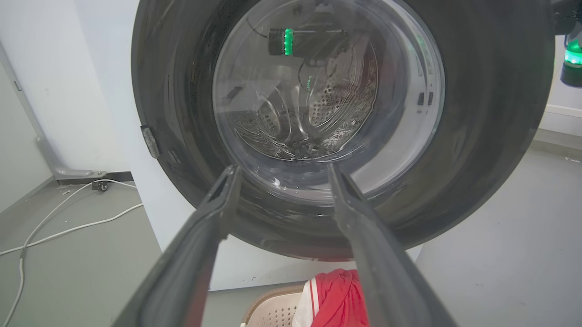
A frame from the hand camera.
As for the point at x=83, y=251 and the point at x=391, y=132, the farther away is the point at x=83, y=251.
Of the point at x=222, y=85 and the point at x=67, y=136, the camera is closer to the point at x=222, y=85.
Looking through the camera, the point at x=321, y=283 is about 42 cm away.
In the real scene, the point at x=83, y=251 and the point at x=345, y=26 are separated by 96 cm, point to point.
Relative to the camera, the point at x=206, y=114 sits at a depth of 34 cm.
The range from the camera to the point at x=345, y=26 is 33 cm.
